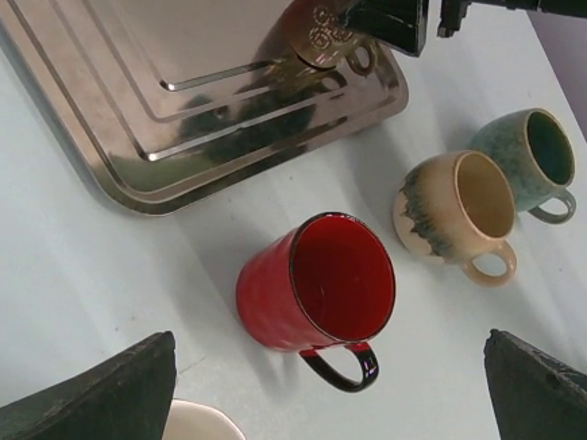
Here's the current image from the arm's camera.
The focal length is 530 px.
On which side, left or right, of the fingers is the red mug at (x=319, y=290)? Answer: Left
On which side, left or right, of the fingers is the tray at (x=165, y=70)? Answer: Left
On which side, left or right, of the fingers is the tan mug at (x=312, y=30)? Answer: Left
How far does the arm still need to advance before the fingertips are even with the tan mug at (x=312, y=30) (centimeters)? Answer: About 37.7 centimeters
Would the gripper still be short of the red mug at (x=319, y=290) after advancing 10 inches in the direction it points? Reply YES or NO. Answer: NO
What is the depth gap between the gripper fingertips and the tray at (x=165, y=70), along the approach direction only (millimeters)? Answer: About 296 millimeters
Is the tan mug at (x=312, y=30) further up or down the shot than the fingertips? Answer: Up
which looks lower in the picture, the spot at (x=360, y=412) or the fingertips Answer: The spot at (x=360, y=412)
